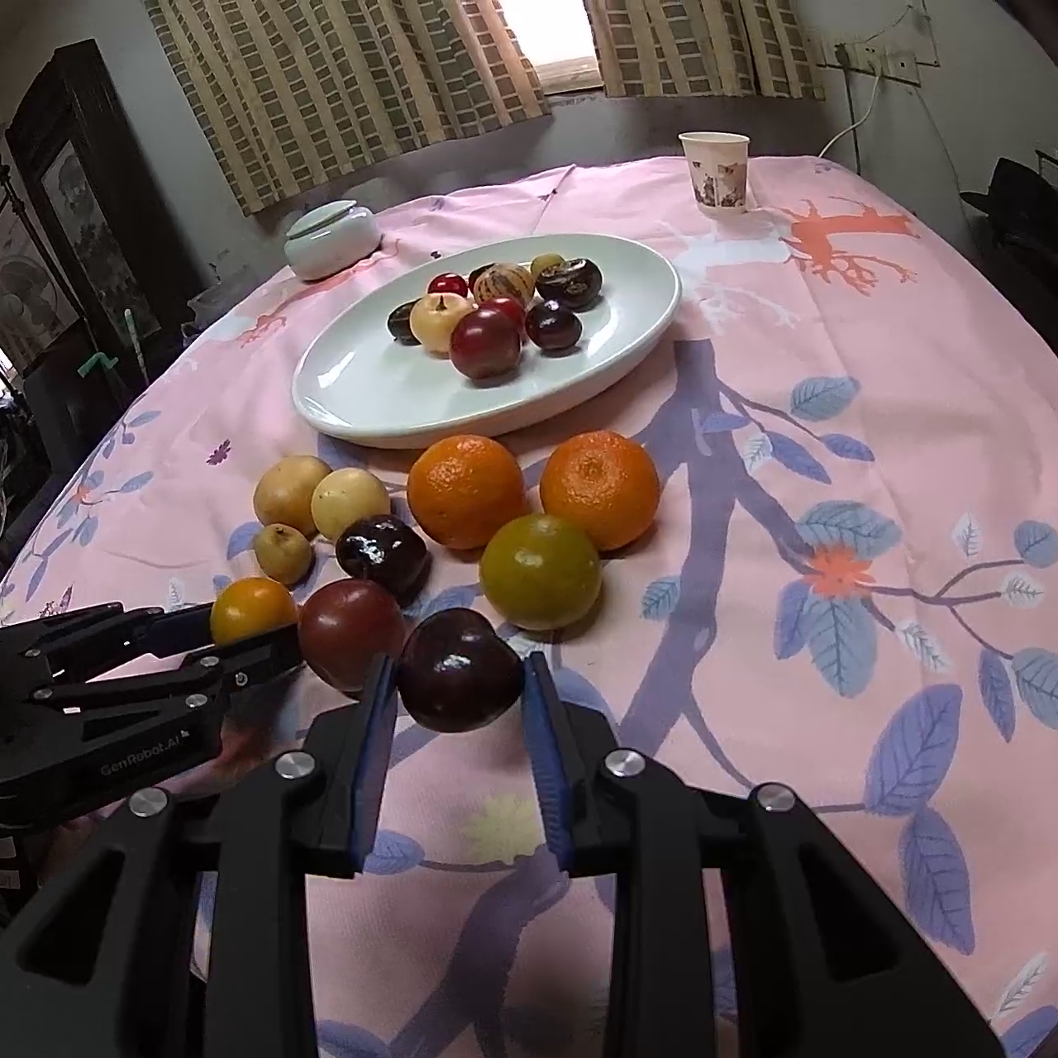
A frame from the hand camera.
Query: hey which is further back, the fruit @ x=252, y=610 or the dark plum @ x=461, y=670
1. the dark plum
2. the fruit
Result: 2.
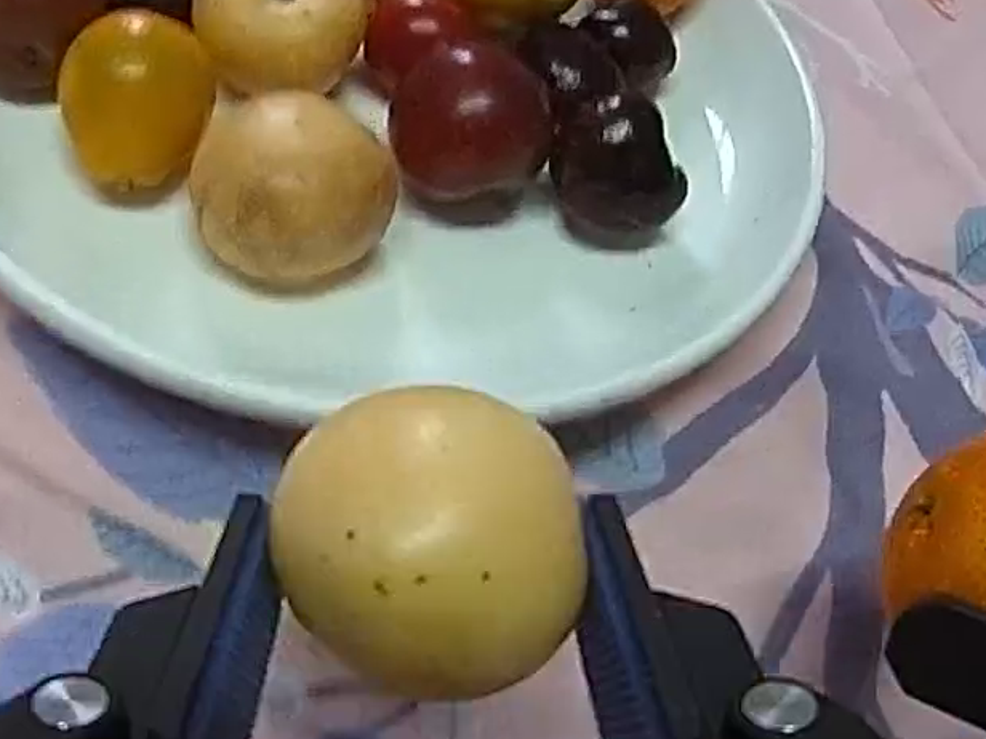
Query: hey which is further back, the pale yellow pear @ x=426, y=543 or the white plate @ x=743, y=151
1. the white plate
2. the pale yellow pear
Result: 1.
